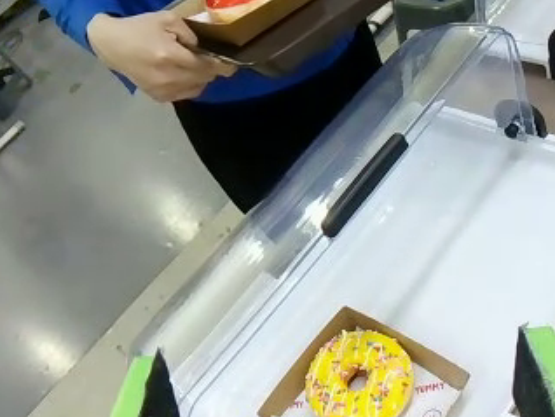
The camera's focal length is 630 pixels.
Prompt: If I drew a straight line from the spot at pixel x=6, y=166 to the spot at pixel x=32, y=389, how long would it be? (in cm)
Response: 135.7 cm.

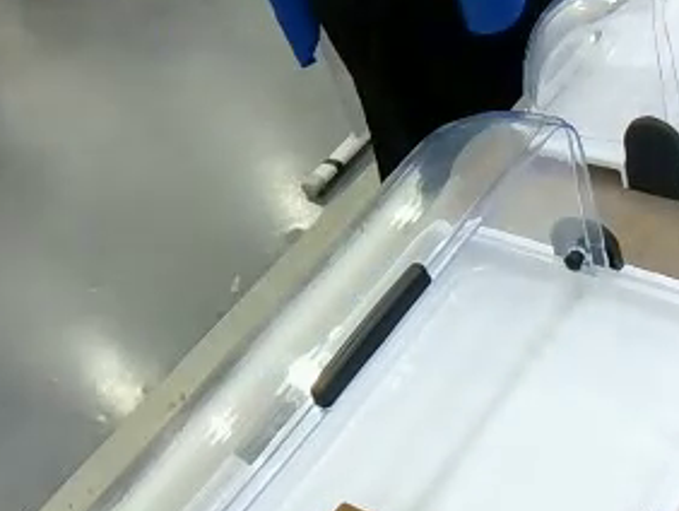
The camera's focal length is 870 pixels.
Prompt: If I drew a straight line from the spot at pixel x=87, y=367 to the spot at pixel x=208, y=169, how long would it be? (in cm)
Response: 77.8 cm.

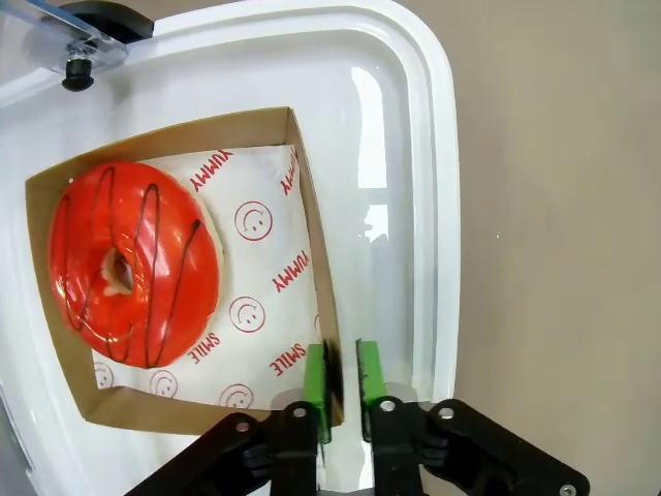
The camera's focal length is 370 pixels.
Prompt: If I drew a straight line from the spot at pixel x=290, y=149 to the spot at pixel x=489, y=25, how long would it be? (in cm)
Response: 11.8 cm.

